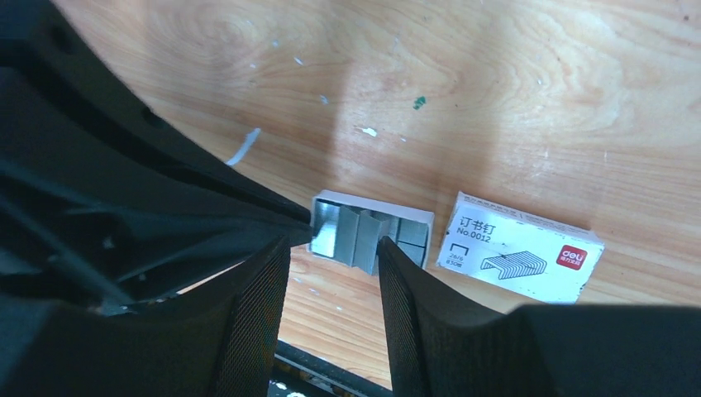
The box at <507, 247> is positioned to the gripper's right.
